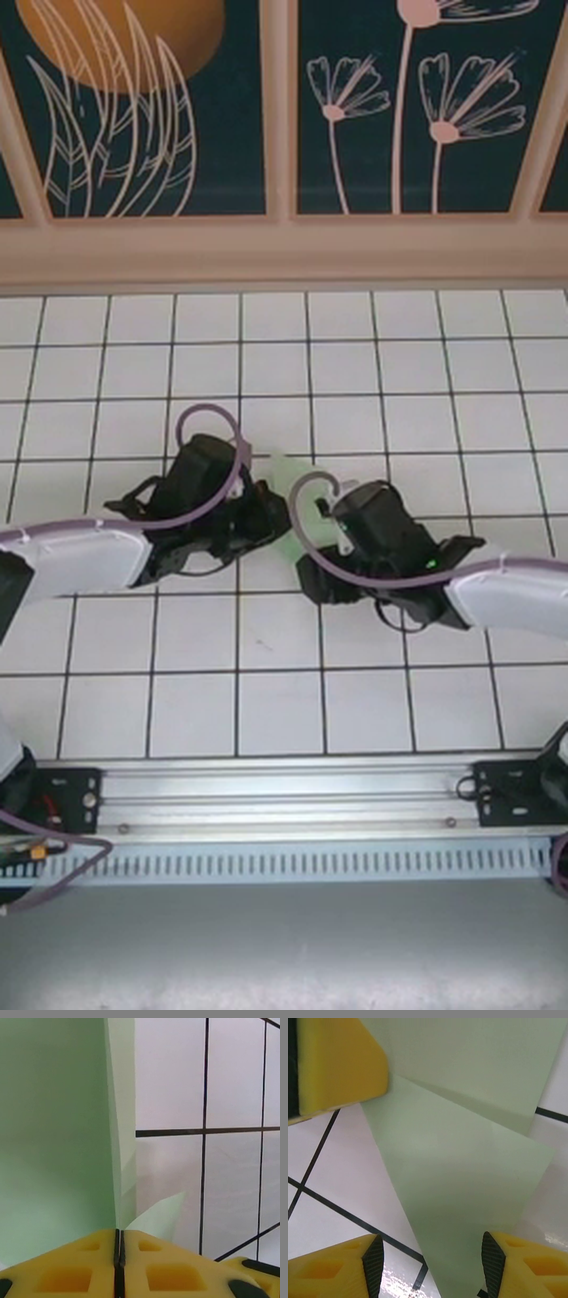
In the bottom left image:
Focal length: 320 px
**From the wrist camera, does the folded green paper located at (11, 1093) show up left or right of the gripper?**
Left

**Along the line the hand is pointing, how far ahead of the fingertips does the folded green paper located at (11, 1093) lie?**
5.1 cm

